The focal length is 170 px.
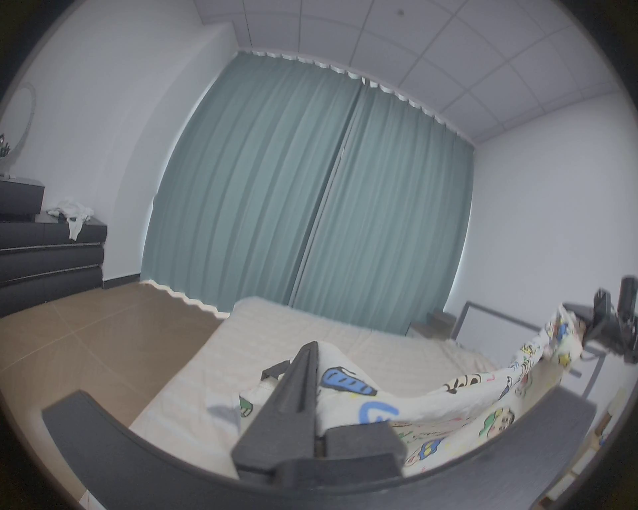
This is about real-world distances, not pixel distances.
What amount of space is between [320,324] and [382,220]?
1.078 metres

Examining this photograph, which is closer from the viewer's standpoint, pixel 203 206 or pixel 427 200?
pixel 203 206

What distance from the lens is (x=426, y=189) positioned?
1.558m

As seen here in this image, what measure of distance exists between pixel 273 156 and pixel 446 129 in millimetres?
2129

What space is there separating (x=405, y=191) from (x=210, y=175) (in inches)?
73.26

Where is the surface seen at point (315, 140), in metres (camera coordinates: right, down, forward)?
(-0.029, -1.048, 1.393)

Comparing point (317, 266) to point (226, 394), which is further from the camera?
point (317, 266)

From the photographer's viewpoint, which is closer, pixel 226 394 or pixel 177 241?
pixel 226 394

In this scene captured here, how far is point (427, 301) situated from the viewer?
1.676 m

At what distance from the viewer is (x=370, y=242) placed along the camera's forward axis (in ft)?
5.041

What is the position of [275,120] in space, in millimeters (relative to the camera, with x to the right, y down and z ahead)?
(-405, -1270, 1336)

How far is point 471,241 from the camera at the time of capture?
1559 mm

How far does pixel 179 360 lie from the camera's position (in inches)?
30.14

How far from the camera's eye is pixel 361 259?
1.542 m

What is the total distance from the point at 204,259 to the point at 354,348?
1.438 m

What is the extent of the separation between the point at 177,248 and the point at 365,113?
229.4 centimetres

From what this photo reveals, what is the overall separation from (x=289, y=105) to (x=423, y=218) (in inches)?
68.76

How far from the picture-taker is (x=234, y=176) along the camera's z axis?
1.355 meters

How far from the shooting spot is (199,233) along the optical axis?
4.503 feet

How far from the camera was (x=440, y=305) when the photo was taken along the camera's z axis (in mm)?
1708

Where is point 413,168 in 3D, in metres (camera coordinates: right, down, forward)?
(0.990, -0.900, 1.526)
